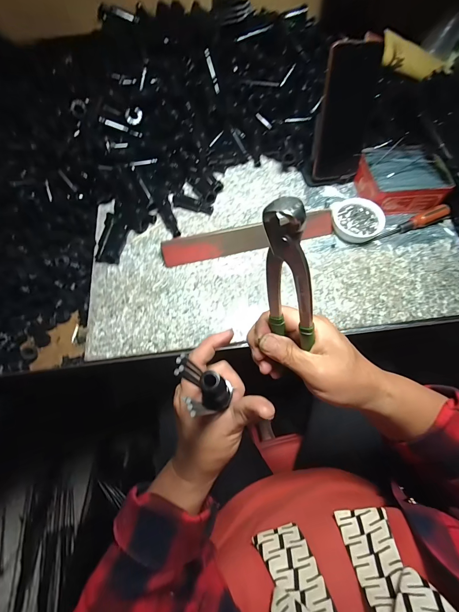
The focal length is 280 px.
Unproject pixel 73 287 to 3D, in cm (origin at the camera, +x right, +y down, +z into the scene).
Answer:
(-22.7, -2.7, 41.7)

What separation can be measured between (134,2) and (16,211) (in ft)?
1.421

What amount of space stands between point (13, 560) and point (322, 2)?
167.2 cm

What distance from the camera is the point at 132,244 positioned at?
440 millimetres

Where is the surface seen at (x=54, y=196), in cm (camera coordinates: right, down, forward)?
(-27.3, -17.1, 44.5)

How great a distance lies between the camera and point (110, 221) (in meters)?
0.437

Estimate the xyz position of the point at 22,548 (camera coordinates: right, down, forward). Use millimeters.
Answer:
(-674, 789, 927)

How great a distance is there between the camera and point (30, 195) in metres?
0.435

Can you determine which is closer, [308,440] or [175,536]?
[175,536]

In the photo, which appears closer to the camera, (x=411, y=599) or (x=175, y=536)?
(x=411, y=599)

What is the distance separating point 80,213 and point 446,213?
1.853 feet

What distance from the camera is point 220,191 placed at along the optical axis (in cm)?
48.4

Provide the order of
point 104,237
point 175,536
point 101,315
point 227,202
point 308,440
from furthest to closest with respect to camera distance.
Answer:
1. point 308,440
2. point 227,202
3. point 104,237
4. point 101,315
5. point 175,536

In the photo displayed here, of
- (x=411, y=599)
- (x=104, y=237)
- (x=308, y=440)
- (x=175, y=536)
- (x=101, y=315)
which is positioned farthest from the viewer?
(x=308, y=440)

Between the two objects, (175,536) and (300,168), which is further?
(300,168)

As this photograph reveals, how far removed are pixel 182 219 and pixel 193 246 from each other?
6.6 cm

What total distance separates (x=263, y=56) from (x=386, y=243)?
14.84 inches

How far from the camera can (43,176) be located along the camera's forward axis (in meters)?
0.443

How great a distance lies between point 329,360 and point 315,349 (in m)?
0.014

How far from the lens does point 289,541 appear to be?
0.761ft

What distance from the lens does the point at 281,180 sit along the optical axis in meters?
0.502

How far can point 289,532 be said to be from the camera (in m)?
0.241

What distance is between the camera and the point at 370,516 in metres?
0.235
